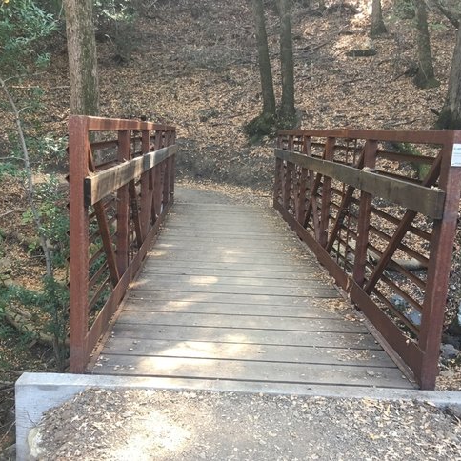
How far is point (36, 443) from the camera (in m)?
2.64
